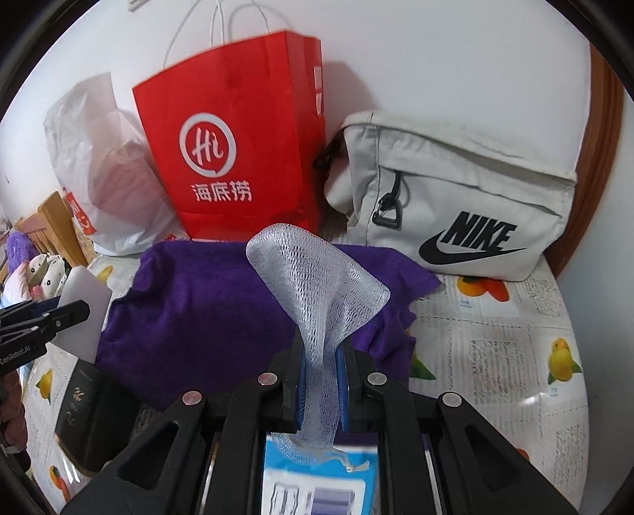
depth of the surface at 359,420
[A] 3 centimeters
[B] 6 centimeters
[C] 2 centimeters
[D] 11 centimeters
B
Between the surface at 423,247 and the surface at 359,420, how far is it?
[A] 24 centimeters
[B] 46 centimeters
A
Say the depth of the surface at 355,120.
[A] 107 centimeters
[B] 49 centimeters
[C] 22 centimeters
C
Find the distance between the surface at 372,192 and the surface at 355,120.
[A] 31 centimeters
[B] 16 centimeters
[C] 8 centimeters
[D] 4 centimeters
C
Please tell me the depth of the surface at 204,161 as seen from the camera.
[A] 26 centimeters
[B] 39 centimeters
A
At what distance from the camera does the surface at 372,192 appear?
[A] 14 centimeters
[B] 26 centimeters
B
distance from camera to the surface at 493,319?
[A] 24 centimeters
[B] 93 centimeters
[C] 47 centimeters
A
